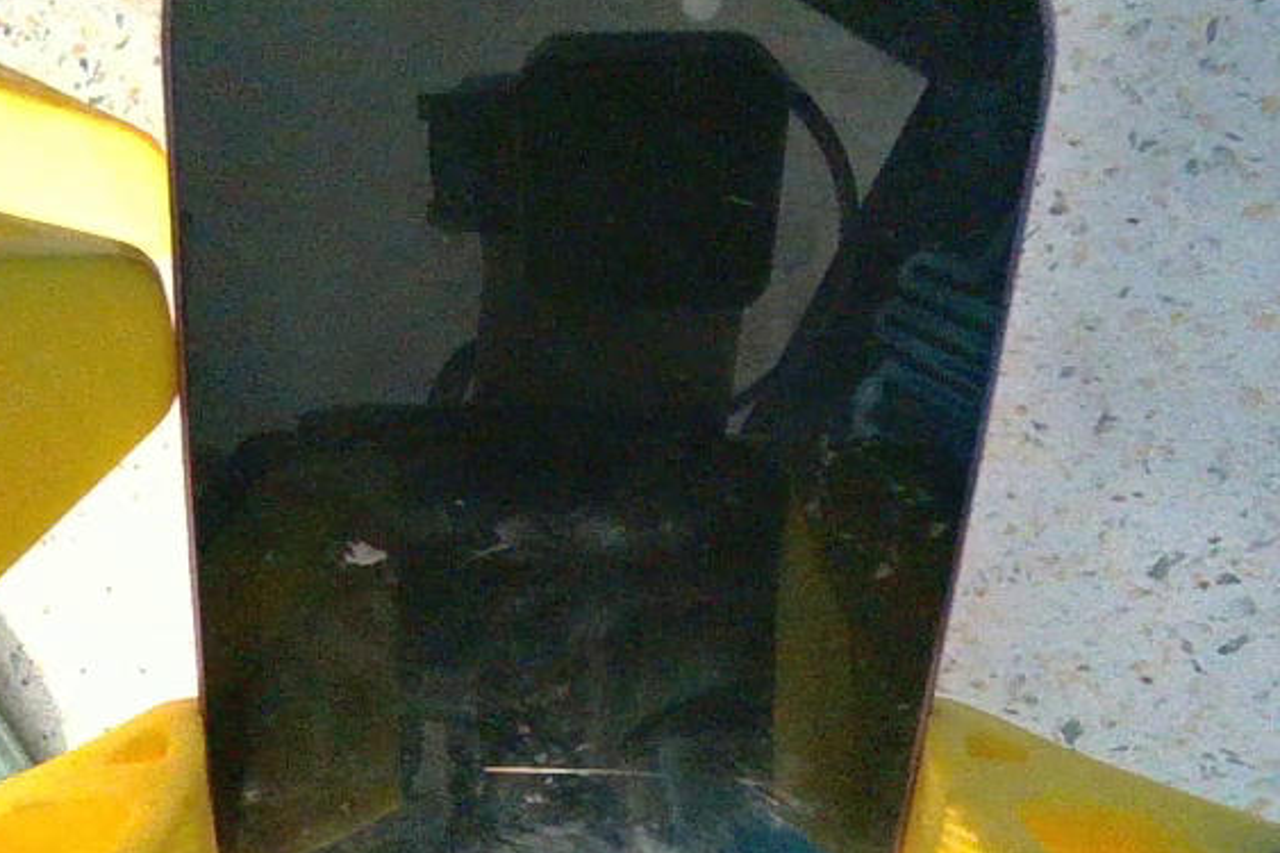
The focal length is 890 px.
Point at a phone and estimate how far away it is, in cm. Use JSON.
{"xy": [601, 205], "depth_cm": 7.3}
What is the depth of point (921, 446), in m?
0.077
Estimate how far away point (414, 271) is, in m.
0.076
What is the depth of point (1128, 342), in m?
0.140
